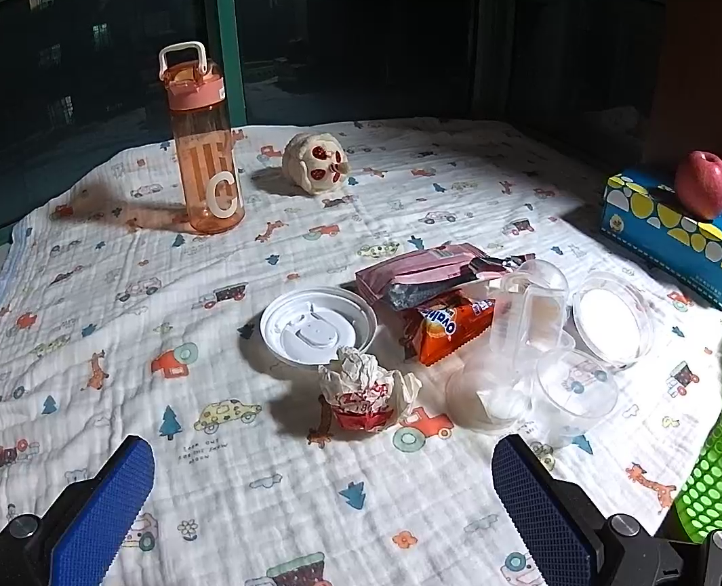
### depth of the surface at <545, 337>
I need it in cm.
32.5 centimeters from the camera.

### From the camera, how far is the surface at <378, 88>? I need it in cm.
78.7 centimeters, roughly.

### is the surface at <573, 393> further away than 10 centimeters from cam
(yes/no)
Yes

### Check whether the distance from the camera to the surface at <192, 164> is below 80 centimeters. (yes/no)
Yes

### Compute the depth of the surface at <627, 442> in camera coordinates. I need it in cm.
Around 26.0 centimeters.

